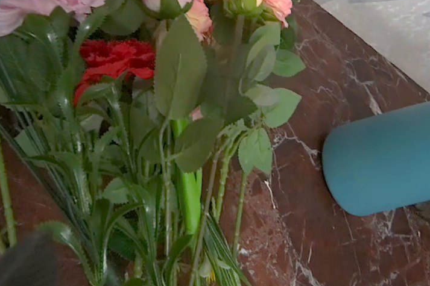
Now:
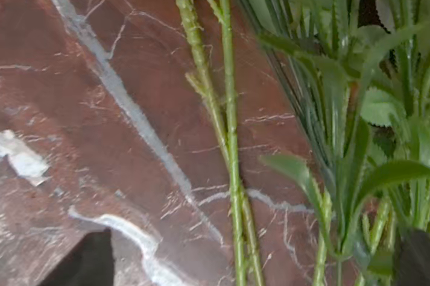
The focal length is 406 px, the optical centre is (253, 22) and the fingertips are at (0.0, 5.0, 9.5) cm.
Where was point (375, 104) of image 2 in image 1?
[116, 190]
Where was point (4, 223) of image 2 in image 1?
out of view
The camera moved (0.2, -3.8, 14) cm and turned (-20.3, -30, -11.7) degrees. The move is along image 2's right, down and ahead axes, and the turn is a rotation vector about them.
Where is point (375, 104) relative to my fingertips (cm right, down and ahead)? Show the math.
Same point in image 1: (116, 190)
Lens distortion: small, but non-square pixels can throw off triangulation
Estimated depth ≈ 17.9 cm
Right of the camera ≈ 5.4 cm
Down from the camera ≈ 3.4 cm
Offset = (right, down, depth) − fingertips = (5.4, 3.4, 17.9) − (0.0, 5.0, 9.5) = (5.4, -1.6, 8.4) cm
Between the fingers? no
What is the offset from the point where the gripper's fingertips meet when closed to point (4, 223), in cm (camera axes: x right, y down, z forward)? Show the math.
Same point in image 1: out of view, so can't triangulate
Estimated depth ≈ 19.0 cm
Right of the camera ≈ -11.7 cm
Down from the camera ≈ 8.9 cm
Offset = (right, down, depth) − fingertips = (-11.7, 8.9, 19.0) − (0.0, 5.0, 9.5) = (-11.7, 3.9, 9.5) cm
Between the fingers? no
